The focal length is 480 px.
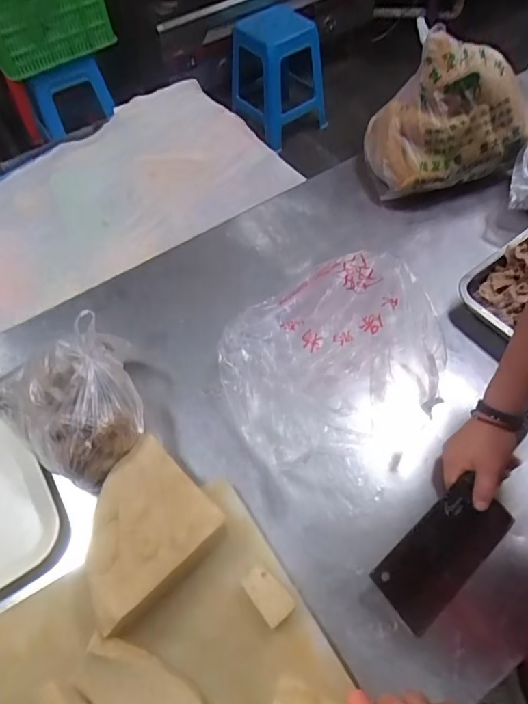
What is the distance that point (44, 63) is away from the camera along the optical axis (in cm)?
169.7

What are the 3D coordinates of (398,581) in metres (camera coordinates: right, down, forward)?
(0.156, 0.267, 0.553)

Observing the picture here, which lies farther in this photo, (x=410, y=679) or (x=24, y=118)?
(x=24, y=118)

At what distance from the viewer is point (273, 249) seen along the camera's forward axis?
88.1 cm

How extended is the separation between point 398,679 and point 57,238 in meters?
0.99

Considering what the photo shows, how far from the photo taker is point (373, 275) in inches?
29.93

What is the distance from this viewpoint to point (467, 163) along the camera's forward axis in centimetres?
86.4

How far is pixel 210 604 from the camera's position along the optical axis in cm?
56.7

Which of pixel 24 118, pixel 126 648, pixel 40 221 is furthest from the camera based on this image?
pixel 24 118

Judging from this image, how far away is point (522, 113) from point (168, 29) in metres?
1.73

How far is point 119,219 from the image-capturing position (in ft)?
3.42

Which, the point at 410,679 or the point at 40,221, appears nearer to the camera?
the point at 410,679

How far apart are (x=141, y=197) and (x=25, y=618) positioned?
790mm

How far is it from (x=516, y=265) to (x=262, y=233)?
0.44 m

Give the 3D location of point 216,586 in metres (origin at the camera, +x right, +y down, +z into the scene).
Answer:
(-0.057, 0.284, 0.580)

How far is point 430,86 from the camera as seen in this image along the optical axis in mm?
847

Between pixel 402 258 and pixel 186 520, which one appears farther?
pixel 402 258

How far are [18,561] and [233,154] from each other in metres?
0.93

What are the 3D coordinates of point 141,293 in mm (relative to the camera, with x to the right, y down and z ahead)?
(-210, -100, 833)

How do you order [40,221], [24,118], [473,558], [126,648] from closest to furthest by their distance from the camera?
[126,648] < [473,558] < [40,221] < [24,118]

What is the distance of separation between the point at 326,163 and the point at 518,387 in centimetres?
241.8

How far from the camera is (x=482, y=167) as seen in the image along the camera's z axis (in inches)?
34.92

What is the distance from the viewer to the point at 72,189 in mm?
1005
